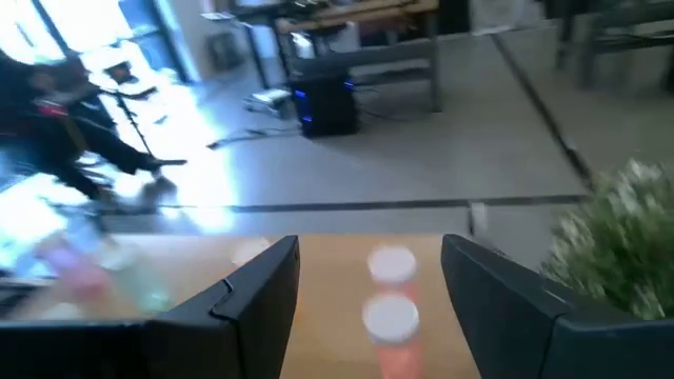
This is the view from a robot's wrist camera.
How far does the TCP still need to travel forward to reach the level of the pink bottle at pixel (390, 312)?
4.1 centimetres
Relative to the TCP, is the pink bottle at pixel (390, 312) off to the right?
yep
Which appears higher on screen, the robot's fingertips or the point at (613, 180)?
the point at (613, 180)
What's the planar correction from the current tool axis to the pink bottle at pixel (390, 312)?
right by 1.2 centimetres, then down by 6.0 centimetres
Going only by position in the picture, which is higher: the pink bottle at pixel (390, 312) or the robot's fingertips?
the robot's fingertips
